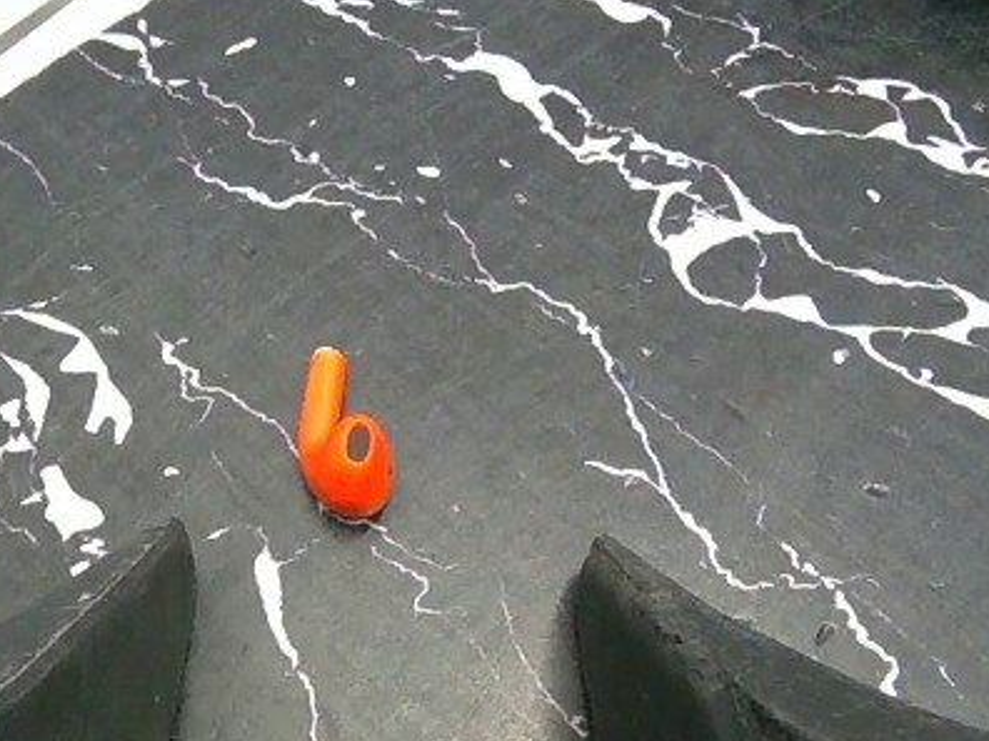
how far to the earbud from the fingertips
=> 1.7 cm.
